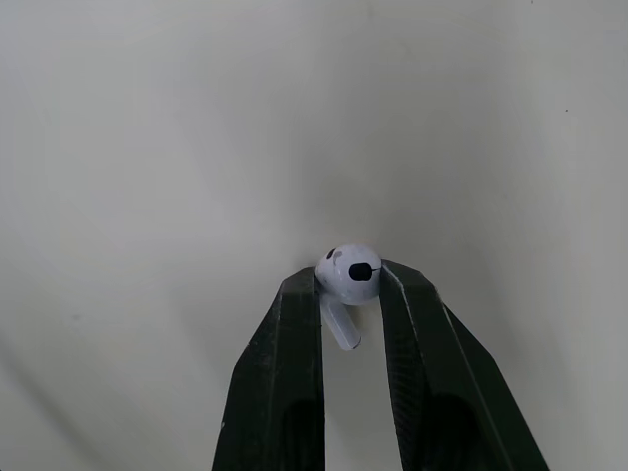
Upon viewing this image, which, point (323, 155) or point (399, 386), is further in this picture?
point (323, 155)

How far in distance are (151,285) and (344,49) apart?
3.09 inches

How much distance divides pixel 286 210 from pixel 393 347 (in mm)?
43

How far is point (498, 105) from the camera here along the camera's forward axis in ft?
0.31

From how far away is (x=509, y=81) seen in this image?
94 mm

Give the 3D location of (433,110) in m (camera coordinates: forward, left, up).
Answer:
(0.095, -0.030, 0.031)

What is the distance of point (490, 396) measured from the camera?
6.0 centimetres

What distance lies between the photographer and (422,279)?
8.1 centimetres

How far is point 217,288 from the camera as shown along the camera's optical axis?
106mm

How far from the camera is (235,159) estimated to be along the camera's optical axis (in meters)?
0.10

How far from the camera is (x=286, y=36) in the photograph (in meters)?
0.09

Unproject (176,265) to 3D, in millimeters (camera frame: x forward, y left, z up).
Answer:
(104, 37, -8)

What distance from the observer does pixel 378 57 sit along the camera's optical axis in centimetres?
9.1

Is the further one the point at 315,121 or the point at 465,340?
the point at 315,121

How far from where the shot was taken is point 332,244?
4.09 inches

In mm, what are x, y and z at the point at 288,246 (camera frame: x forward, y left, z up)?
(103, 7, -3)

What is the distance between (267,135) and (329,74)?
0.02 metres

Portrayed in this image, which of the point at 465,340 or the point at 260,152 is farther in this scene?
the point at 260,152

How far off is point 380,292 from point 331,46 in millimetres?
59

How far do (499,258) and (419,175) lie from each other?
3.3 cm

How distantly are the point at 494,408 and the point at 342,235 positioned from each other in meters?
0.06
